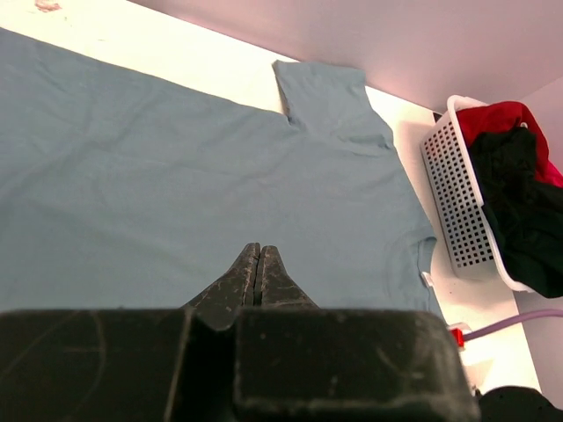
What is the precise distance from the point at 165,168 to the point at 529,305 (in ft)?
2.42

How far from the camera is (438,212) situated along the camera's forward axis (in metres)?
0.65

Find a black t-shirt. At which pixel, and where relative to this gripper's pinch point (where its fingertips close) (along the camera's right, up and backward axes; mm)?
(519,202), offset (433, 37, -447)

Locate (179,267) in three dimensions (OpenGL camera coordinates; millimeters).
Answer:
(-108, -61, -392)

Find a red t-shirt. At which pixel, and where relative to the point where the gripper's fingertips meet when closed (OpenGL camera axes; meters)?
(506, 119), offset (0.427, 0.190, -0.473)

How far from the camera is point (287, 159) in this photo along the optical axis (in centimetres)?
51.7

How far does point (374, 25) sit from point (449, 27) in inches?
5.03

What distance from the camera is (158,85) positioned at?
455 millimetres

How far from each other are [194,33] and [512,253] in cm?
60.2

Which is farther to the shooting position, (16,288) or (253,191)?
(253,191)

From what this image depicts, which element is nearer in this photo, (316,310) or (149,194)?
(316,310)

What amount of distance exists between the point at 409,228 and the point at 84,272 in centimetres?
49.4

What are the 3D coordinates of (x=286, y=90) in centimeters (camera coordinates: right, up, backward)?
(1.9, 20.3, -56.3)

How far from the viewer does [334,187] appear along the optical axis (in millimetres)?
544

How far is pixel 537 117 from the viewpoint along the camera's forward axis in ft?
2.36

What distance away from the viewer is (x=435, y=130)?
63.4 centimetres

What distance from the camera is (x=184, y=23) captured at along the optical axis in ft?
1.68

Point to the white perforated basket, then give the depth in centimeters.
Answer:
(453, 193), 59.8 centimeters

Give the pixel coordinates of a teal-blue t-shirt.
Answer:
[176, 176]

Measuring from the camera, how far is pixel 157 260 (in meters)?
0.38

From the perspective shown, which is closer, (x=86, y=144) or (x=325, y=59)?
(x=86, y=144)
